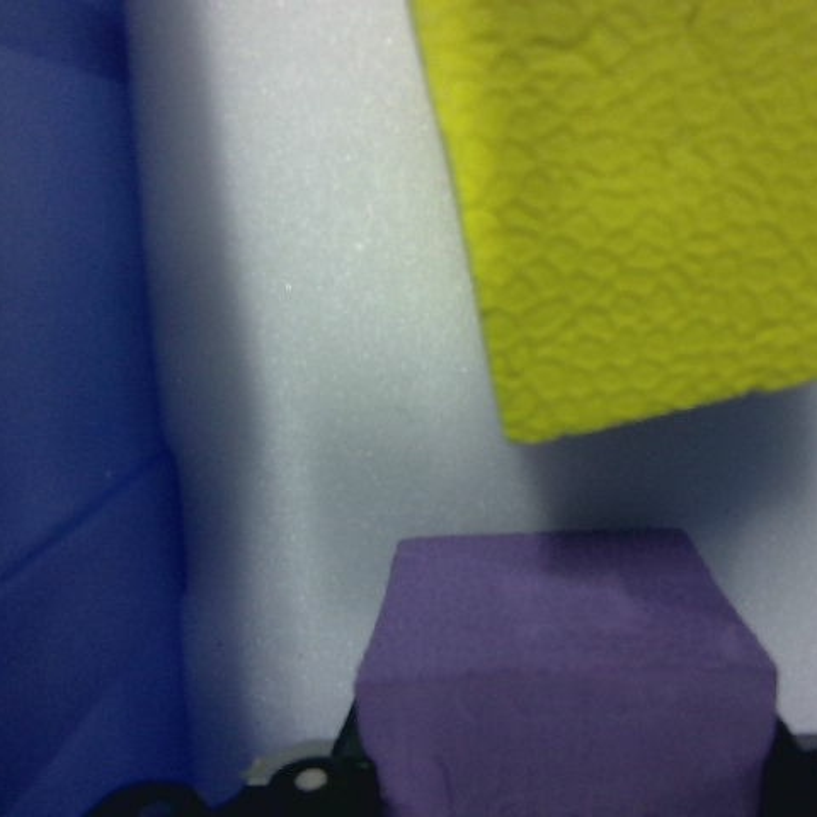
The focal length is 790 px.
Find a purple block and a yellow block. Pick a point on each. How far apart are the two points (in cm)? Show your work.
Purple block: at (559, 662), depth ≈ 11.3 cm
Yellow block: at (686, 206), depth ≈ 9.7 cm
Gap across the image ≈ 6.3 cm
Depth gap = 11.3 − 9.7 = 1.6 cm
Total distance = √(gap across the image² + depth gap²) = √(6.3² + 1.6²) = 6.5 cm
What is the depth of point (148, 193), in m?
0.151
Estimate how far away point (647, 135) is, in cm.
9.5
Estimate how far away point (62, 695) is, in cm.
12.8
